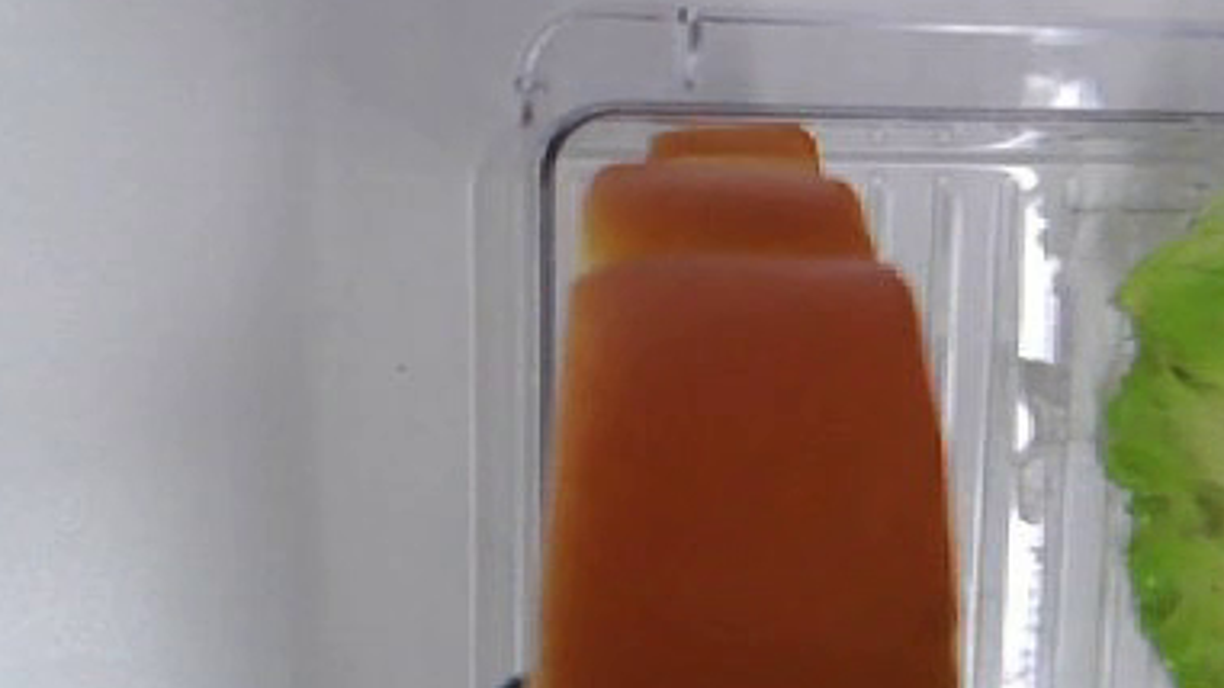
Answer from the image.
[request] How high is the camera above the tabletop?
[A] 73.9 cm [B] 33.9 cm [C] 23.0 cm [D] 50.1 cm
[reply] C
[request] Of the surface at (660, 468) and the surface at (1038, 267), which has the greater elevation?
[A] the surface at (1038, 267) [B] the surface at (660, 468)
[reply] B
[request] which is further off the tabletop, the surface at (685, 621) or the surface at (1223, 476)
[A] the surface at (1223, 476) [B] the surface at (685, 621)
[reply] B
